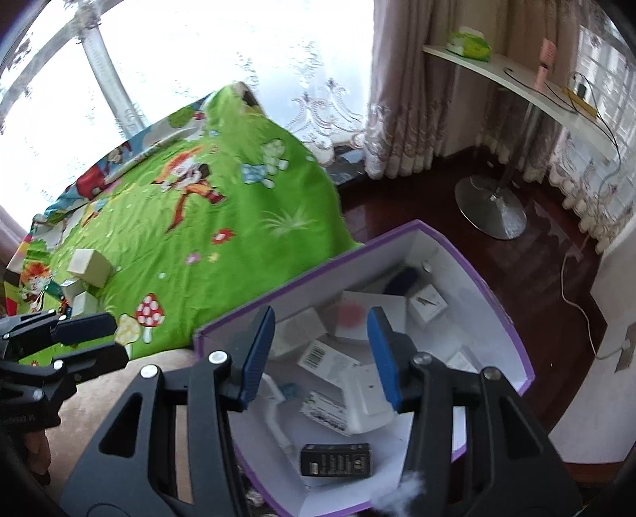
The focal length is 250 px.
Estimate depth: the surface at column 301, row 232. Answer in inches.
Approx. 11.6 in
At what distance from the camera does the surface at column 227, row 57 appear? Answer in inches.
Approx. 20.5 in
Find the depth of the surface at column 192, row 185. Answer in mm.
Approx. 392 mm
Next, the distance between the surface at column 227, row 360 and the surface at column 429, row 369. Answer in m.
Approx. 0.070 m
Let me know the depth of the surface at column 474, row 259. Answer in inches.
Approx. 35.1 in
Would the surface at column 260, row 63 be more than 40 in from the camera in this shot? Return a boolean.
False
